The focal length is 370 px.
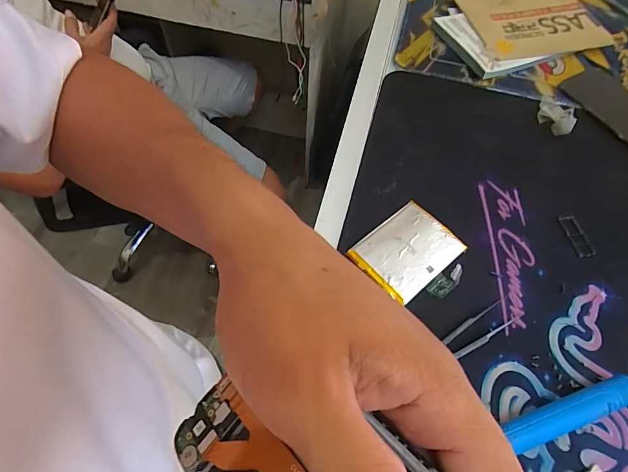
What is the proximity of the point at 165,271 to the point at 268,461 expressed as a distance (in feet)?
4.508

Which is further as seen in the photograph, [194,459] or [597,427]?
[597,427]

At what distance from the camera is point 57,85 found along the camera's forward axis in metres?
0.230

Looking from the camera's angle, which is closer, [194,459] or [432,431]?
[432,431]

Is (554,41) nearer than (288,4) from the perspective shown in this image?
Yes

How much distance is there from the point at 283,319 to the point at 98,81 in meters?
0.211

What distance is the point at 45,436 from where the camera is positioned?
151 mm

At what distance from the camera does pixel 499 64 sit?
0.423 metres

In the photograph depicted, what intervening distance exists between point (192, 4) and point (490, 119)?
101.2cm

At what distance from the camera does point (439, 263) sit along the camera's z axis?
11.98 inches

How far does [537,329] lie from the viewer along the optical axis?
0.935 feet

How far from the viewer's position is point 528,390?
26.3 centimetres

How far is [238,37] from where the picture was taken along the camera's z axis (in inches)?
44.06

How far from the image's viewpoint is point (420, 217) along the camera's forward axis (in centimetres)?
32.1

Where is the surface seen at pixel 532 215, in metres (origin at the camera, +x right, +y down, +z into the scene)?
(0.196, -0.018, 0.334)

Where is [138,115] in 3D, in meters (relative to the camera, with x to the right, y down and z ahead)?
(-0.104, -0.071, 0.221)

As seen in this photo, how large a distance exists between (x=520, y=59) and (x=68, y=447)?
529 mm

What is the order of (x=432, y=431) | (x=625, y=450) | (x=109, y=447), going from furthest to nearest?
(x=625, y=450) → (x=109, y=447) → (x=432, y=431)

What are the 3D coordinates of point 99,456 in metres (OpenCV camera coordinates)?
(-0.102, 0.105, 0.178)

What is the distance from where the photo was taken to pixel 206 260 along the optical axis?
140.1 centimetres

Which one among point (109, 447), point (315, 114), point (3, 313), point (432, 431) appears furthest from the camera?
point (315, 114)

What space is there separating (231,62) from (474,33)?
961 millimetres

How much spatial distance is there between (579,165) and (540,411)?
0.826 feet
